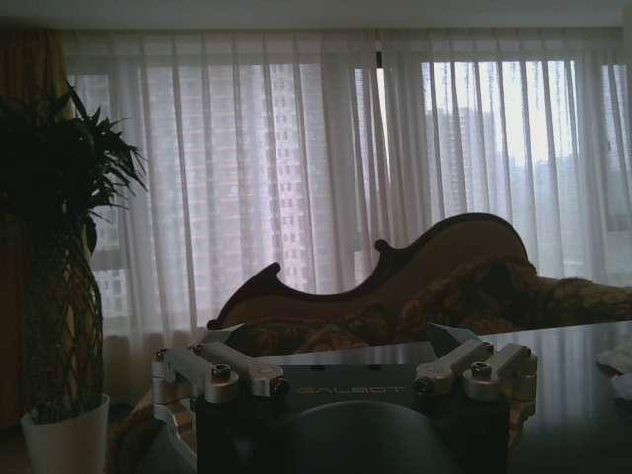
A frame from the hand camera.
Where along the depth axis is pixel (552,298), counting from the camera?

Pixel (552,298) sits about 169.7 centimetres away.

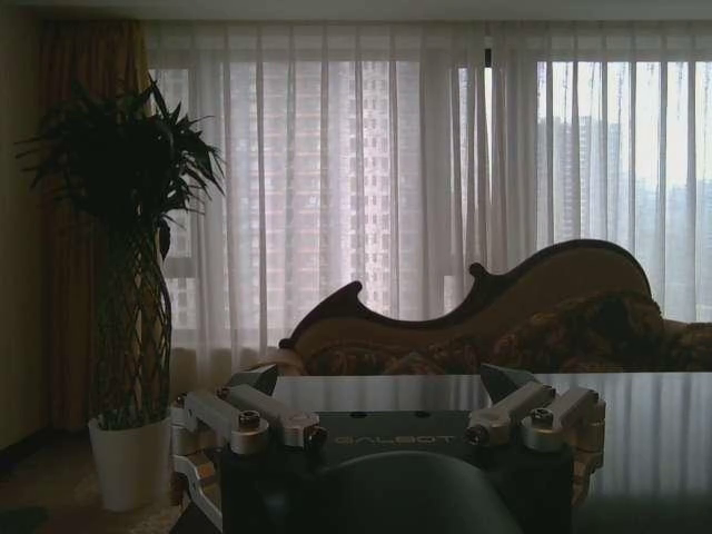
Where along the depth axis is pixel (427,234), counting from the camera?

Pixel (427,234) sits about 253.3 centimetres away.

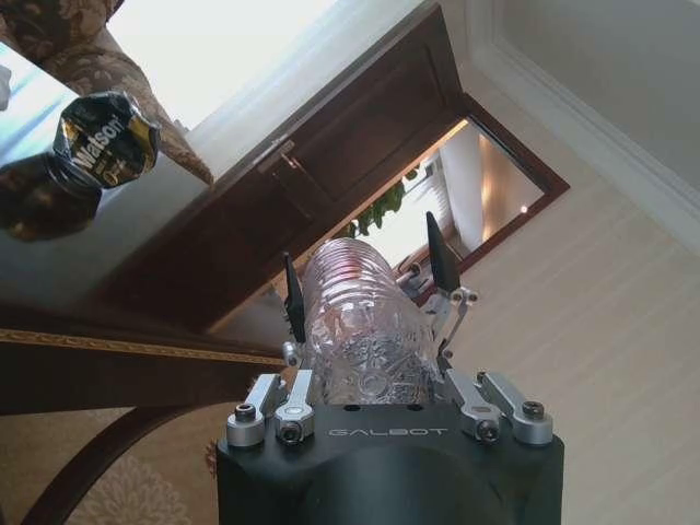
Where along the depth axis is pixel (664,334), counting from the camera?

Pixel (664,334) sits about 214.5 centimetres away.

